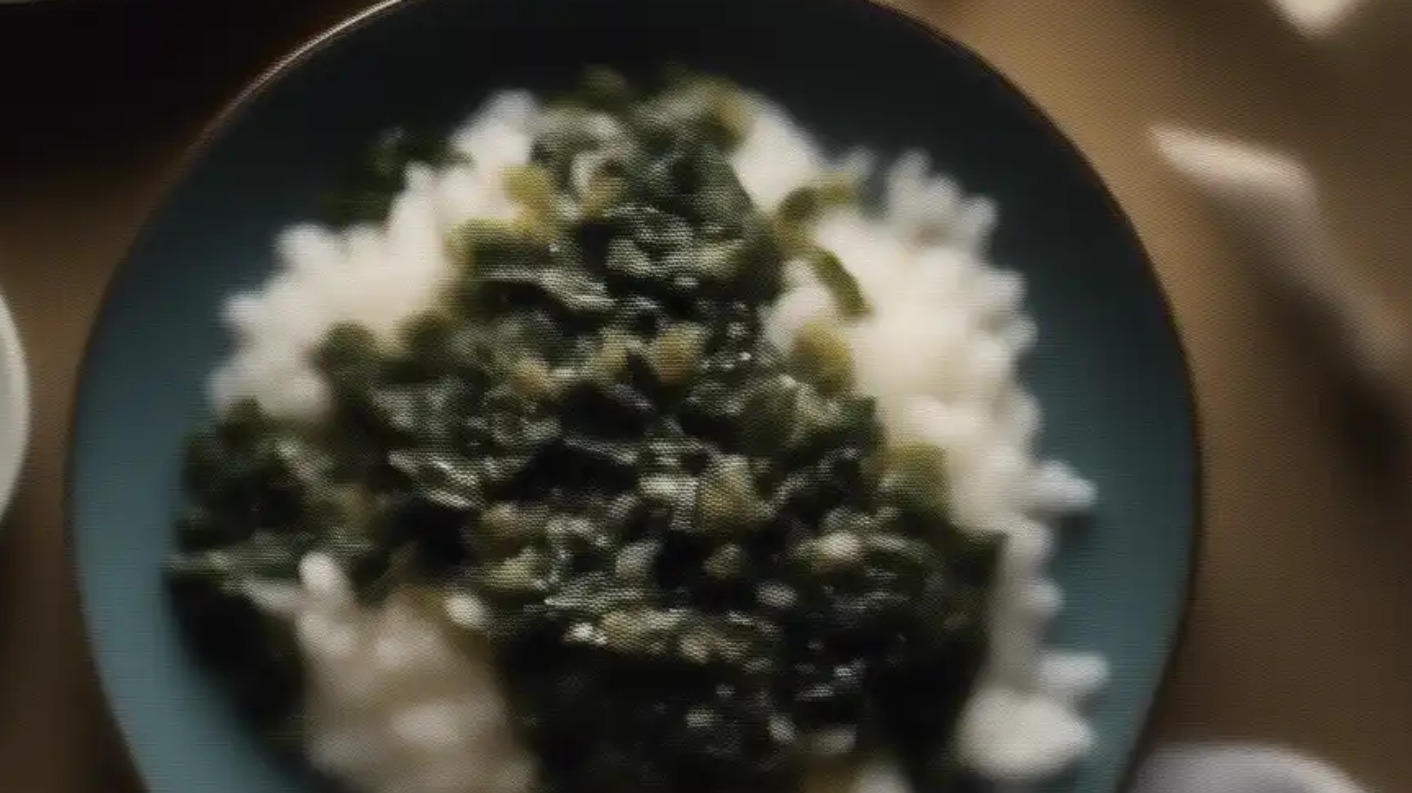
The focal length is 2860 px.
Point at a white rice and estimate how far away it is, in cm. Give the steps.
Pixel: (454, 697)
Opposite edges: (326, 770), (1023, 389)
Span in the image = sqrt((1023 - 326)^2 + (770 - 389)^2) = 794 px
Actual span: about 17.2 cm
Depth = focal length * actual span / span in the image = 2860 * 17.2 / 794 = 62.0 cm
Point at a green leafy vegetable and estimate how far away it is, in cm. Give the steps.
Pixel: (622, 483)
Opposite edges: (341, 329), (964, 690)
Span in the image = sqrt((964 - 341)^2 + (690 - 329)^2) = 720 px
Actual span: about 15.3 cm
Depth = focal length * actual span / span in the image = 2860 * 15.3 / 720 = 60.8 cm
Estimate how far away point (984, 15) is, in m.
0.663
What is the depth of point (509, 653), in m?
0.605
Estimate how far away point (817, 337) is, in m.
0.611
